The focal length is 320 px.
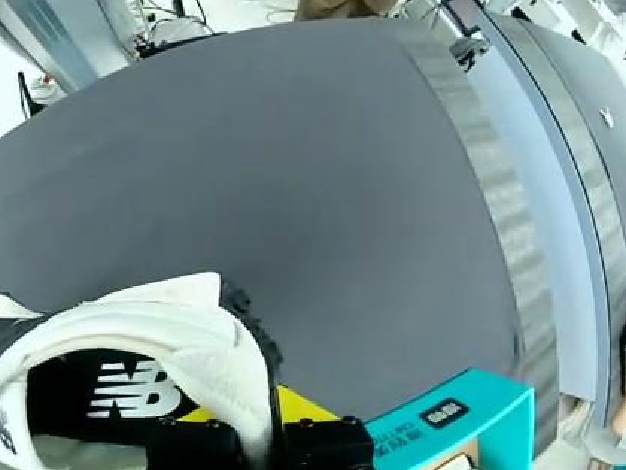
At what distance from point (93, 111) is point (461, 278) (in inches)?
25.18

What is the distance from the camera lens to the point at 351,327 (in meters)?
0.40

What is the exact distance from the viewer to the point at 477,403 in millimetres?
321

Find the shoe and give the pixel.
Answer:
(84,382)

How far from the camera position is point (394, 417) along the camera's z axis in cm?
37.3

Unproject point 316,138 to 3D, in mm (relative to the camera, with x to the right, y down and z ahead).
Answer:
(8, -140, 443)

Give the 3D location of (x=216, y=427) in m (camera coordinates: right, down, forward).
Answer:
(-0.028, 0.058, 0.079)

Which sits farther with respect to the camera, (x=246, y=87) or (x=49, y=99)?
(x=49, y=99)

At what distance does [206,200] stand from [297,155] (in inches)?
5.50

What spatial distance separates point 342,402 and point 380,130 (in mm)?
399

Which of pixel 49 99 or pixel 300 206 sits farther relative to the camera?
pixel 49 99

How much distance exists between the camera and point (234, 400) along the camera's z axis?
0.289ft

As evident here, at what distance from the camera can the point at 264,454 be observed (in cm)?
8.3

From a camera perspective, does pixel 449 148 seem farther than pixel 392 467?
Yes

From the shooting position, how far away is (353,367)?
0.39 metres

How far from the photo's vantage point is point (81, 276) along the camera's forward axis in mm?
347

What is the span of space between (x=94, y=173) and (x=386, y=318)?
469 millimetres

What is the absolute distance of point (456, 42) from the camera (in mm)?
1221
